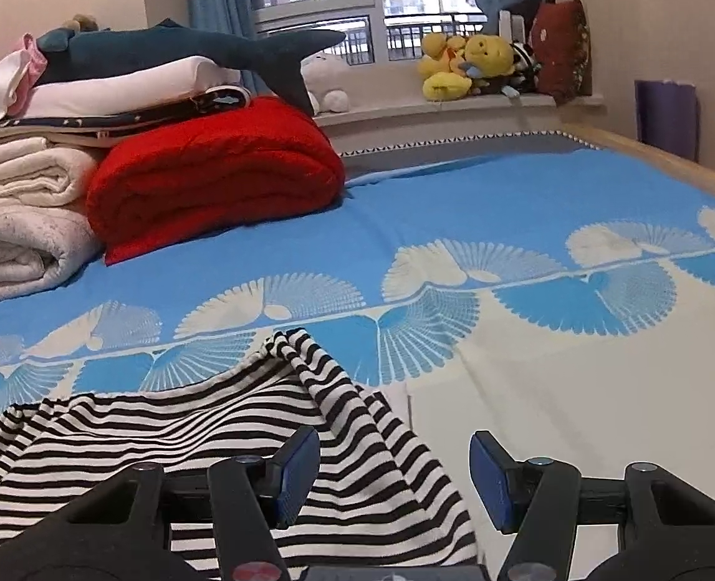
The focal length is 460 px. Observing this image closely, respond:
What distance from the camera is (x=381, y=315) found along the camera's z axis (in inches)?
22.80

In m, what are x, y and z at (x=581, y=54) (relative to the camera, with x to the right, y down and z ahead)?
(0.730, -0.819, 1.302)

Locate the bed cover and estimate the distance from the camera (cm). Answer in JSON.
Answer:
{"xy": [618, 411], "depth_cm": 35.9}

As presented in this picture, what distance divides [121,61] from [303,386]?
1.025 metres

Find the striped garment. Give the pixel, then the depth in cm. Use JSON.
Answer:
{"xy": [201, 442], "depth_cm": 35.1}

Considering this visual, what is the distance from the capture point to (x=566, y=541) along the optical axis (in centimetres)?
5.9

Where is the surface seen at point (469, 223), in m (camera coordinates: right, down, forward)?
(0.195, -0.120, 0.799)

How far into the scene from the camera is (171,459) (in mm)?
344

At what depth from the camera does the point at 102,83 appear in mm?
908

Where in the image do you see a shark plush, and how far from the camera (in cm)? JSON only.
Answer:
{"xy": [194, 49], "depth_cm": 97.3}

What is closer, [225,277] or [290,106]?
[225,277]

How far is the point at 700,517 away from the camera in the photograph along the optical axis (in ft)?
0.193

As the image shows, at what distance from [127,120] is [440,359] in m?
0.893

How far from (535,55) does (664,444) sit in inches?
60.20

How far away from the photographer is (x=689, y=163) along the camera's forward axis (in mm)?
903

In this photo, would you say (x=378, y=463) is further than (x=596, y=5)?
No

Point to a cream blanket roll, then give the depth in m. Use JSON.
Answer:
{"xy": [1, 224], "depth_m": 0.836}

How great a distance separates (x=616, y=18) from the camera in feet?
4.007

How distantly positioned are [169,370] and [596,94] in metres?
1.569

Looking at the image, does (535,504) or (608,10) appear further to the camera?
(608,10)

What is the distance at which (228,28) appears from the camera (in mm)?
1678
